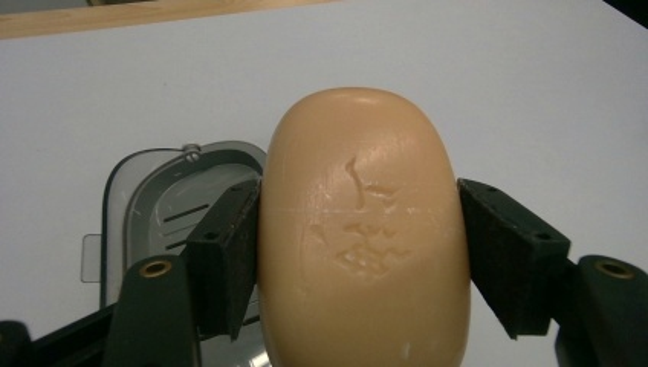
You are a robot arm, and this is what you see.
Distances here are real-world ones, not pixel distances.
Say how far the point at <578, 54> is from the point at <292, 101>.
about 34.8 centimetres
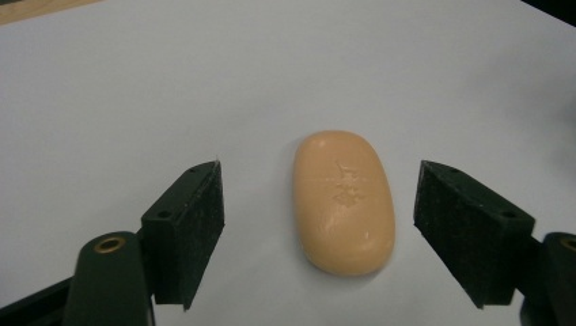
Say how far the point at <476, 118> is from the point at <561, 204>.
about 8.2 centimetres
